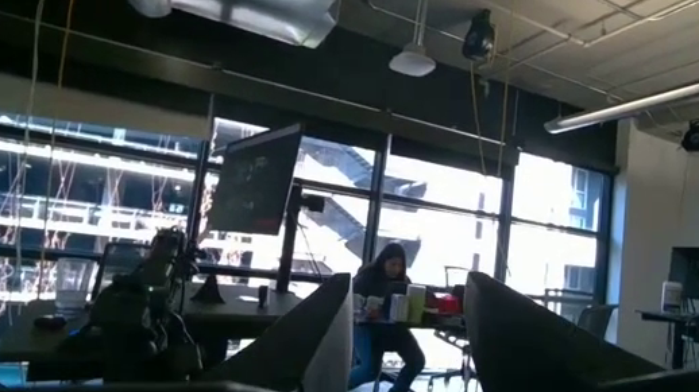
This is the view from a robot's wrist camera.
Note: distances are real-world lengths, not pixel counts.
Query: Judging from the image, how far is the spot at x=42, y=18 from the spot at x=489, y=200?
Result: Approximately 3.67 metres
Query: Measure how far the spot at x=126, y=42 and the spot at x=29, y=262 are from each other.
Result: Approximately 1.63 metres
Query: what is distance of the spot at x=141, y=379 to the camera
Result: Approximately 0.54 metres
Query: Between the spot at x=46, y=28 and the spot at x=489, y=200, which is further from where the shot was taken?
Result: The spot at x=489, y=200
